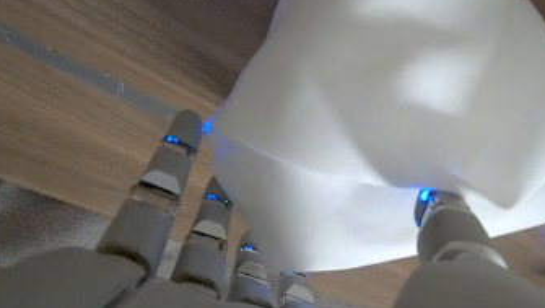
(1) distance from camera to the spot at 83,194?
A) 39.0 inches
B) 83.2 inches
C) 18.3 inches
D) 177.3 inches
Solution: C) 18.3 inches
(2) In this photo, does the spot at 20,246 lie less than 30 inches from the point the shot was taken from?
A) No
B) Yes
Solution: B) Yes
(3) Find the distance between the spot at 7,154 and the camera.
A) 16.6 inches
B) 24.8 inches
Solution: A) 16.6 inches
(4) How far is the spot at 67,137 from me, looking through this camera?
A) 14.6 inches
B) 46.4 inches
C) 26.1 inches
Solution: A) 14.6 inches
